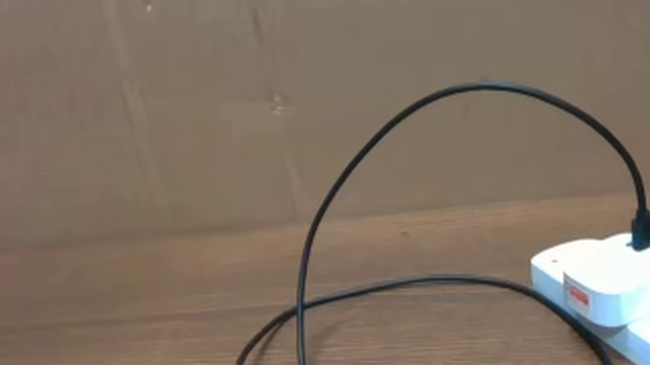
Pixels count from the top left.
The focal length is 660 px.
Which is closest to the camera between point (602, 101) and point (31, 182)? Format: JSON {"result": "point (602, 101)"}
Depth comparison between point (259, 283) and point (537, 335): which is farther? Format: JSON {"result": "point (259, 283)"}
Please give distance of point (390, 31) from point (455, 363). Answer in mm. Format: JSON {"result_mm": 304}
